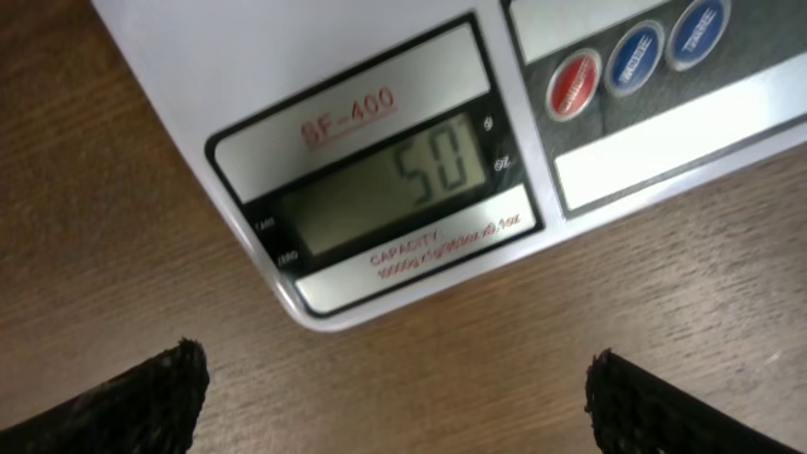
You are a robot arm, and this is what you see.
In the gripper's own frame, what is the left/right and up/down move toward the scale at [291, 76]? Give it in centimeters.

2.4 cm left, then 6.3 cm up

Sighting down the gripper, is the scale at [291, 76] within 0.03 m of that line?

no

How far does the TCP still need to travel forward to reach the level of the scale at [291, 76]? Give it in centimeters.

about 2.4 cm

